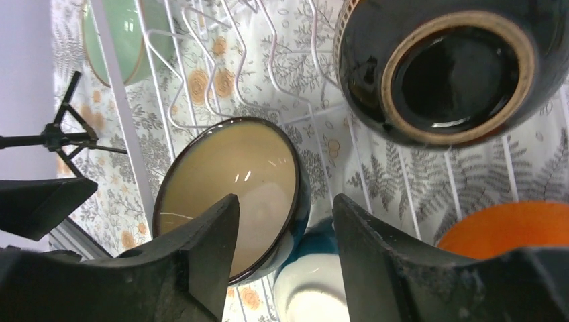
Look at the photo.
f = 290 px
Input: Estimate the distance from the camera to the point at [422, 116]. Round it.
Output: roughly 12 cm
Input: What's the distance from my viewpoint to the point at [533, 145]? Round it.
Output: roughly 18 cm
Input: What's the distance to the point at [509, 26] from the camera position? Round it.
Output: roughly 10 cm
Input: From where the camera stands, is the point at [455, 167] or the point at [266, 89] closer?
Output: the point at [455, 167]
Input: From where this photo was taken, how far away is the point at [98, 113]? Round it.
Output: roughly 46 cm
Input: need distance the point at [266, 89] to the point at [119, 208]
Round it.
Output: roughly 35 cm
